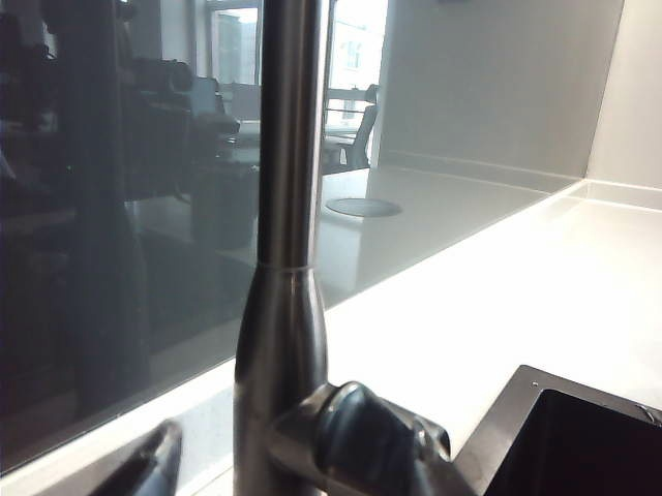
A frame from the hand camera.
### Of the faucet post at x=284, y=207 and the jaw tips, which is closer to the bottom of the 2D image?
The jaw tips.

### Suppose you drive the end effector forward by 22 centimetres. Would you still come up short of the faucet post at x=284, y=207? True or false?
False.

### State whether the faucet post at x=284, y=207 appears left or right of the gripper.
Left.

